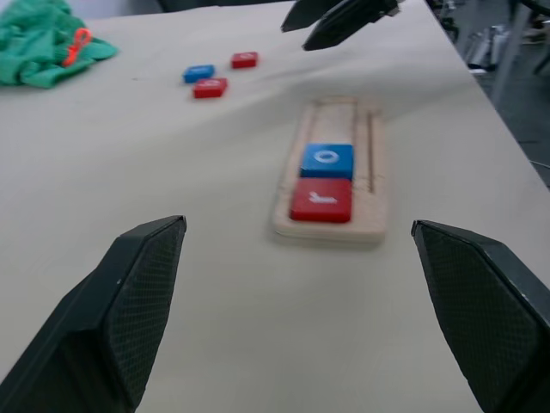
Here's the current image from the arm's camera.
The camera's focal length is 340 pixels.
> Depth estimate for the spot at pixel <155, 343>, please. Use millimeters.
76
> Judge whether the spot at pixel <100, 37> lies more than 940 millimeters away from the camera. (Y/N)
N.
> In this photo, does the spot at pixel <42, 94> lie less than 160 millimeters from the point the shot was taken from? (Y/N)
N.
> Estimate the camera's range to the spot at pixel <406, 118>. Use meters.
0.251
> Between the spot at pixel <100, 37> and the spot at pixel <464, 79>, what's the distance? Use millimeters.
577
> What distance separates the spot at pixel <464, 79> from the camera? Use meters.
0.294
